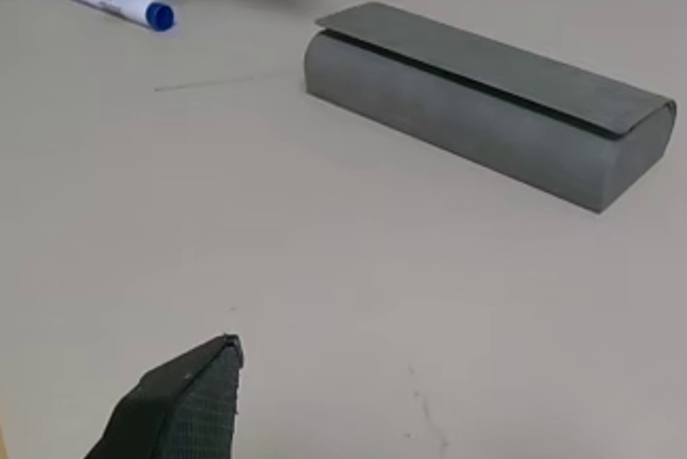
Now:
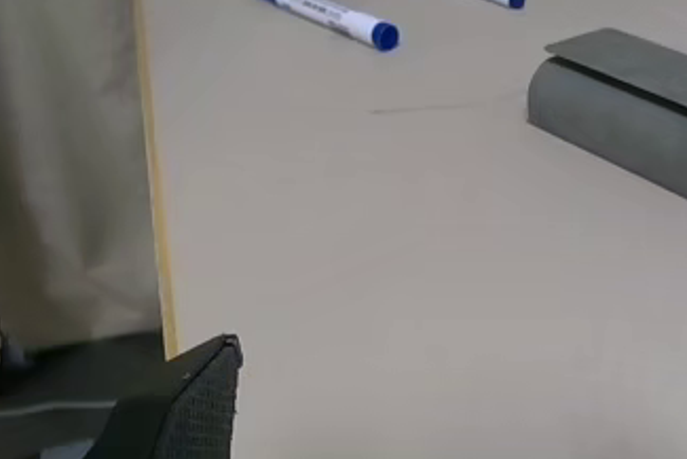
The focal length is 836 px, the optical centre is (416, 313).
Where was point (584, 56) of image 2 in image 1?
[353, 28]
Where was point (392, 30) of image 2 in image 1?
[166, 10]
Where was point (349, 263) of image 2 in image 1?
[145, 236]
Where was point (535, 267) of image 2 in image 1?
[323, 224]
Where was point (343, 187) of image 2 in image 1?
[131, 164]
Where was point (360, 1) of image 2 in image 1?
out of view
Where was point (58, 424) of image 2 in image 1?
out of view
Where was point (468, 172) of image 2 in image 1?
[253, 142]
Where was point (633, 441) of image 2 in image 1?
[420, 365]
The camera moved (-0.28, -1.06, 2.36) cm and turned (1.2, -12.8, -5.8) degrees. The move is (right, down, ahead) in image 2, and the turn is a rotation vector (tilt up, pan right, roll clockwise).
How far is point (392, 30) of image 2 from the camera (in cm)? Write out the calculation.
Same point in image 1: (166, 10)
Lens distortion: small
Without the rotation = (166, 10) rotated by (-1.2, 12.8, 5.8) degrees = (390, 27)
Shift in y = 27 - 30 = -3 px, too small to triangulate
Estimated depth ≈ 43.6 cm
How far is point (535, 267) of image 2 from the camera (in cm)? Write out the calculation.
Same point in image 1: (323, 224)
Lens distortion: small
Without the rotation = (323, 224) rotated by (-1.2, 12.8, 5.8) degrees = (519, 242)
Shift in y = 242 - 267 = -25 px
Pixels from centre = 242 - 313 = -71 px
Depth = (focal length × move down - pixels from centre × move ahead) / shift = (836 × (-1.06) - (-71) × 2.36) / (-25) = (-886.16 - (-167.56)) / (-25) = -718.6 / (-25) = 28.7 cm
